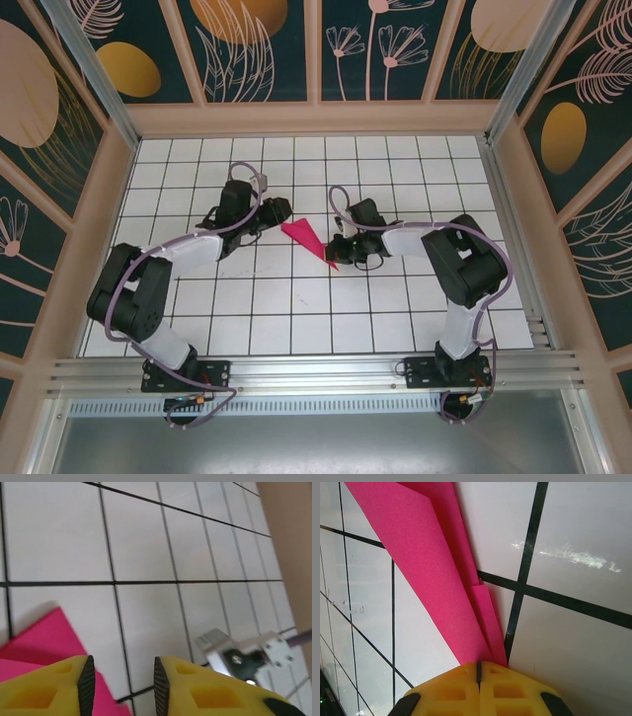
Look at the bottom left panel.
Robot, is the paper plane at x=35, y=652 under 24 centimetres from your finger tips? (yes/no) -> Yes.
